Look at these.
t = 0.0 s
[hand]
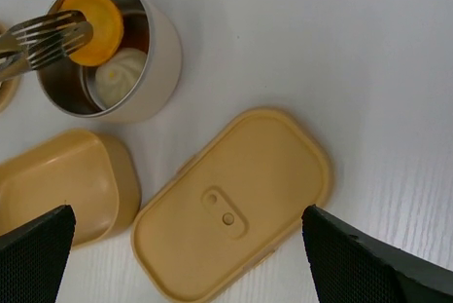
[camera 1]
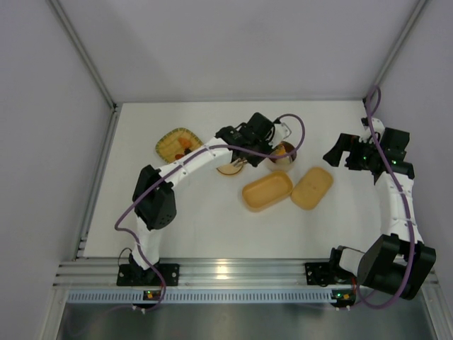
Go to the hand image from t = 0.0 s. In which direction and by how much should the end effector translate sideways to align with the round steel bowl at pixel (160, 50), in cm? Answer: Something like 2.2 centimeters left.
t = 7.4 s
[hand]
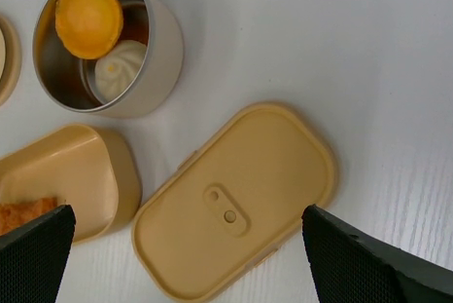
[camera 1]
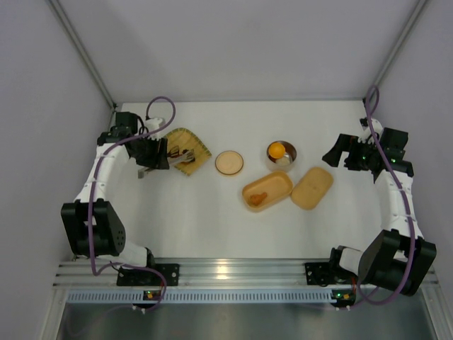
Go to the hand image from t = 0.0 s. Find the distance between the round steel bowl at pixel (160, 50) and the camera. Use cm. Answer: Roughly 29.5 centimeters.
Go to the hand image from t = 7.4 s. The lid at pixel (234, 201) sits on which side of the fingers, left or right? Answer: It's right for the lid at pixel (234, 201).
